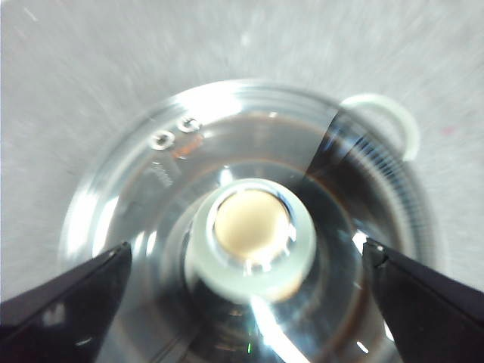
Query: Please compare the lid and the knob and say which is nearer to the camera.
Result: That's the knob.
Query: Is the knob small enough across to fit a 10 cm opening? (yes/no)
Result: Yes
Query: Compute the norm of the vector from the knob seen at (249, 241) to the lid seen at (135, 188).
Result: 12.0 cm or so.
